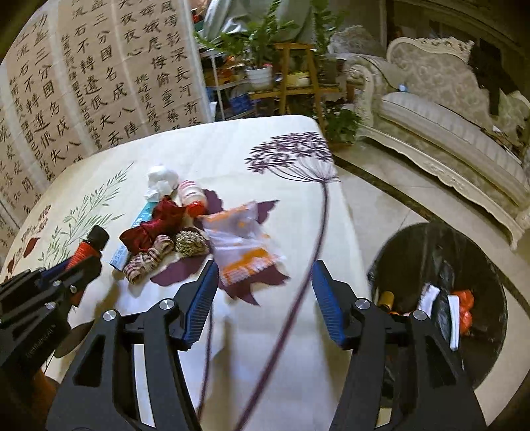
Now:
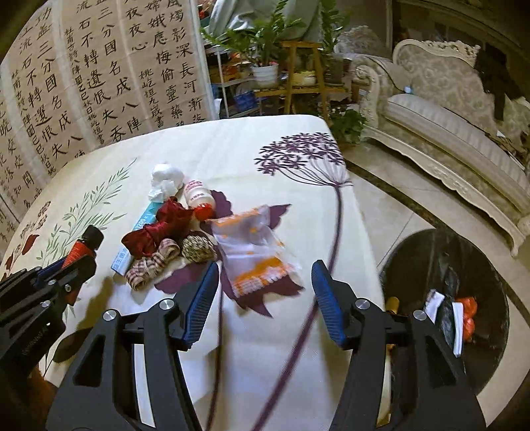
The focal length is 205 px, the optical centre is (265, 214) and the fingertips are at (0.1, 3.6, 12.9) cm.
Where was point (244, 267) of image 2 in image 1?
[232, 258]
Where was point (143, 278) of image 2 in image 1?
[140, 272]
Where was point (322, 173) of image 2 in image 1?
[309, 170]
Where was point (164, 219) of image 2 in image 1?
[159, 216]
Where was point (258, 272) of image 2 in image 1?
[245, 262]
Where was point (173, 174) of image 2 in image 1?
[168, 175]
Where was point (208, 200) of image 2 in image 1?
[200, 197]
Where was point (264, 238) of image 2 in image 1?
[251, 232]
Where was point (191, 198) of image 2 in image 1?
[184, 196]
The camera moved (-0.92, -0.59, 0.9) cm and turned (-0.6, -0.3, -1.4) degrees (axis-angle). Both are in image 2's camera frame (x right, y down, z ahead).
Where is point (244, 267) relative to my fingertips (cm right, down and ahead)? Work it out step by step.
Same point in image 1: (232, 258)
Lens distortion: small
Corrected for the turn = (232, 258) rotated by (0.6, 0.3, 1.4) degrees = (232, 255)
Disparity in x = 232 - 244 = -12 px
Pixels from centre = 232 - 265 = -33 px
Depth = (focal length · move right - pixels from centre · move ahead) / disparity = (205 · (-0.92) - (-33) · 0.9) / (-12) = (-188.6 - (-29.7)) / (-12) = -158.9 / (-12) = 13.2 cm
Right of the camera = (x - centre x) · depth / focal length = (244 - 265) · 13.2 / 205 = -1.4 cm
Down from the camera = (y - centre y) · depth / focal length = (267 - 214) · 13.2 / 205 = 3.4 cm
Offset = (right, down, depth) - fingertips = (-1.4, 3.4, 13.2) - (0.1, 3.6, 12.9) = (-1.5, -0.2, 0.3) cm
Between the fingers? yes
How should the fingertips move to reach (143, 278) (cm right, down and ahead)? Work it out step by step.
Same point in image 1: (140, 272)
Lens distortion: large, but it mostly cancels out here
Corrected for the turn = (140, 272) rotated by (0.6, 0.3, 1.4) degrees = (140, 266)
Disparity in y = 266 - 278 = -12 px
Pixels from centre = 266 - 214 = 52 px
Depth = (focal length · move down - pixels from centre · move ahead) / disparity = (205 · (-0.59) - 52 · 0.9) / (-12) = (-120.95 - 46.8) / (-12) = -167.75 / (-12) = 14.0 cm
Right of the camera ≈ -10.0 cm
Down from the camera ≈ 5.3 cm
Offset = (right, down, depth) - fingertips = (-10.0, 5.3, 14.0) - (0.1, 3.6, 12.9) = (-10.1, 1.7, 1.1) cm
Between the fingers? no
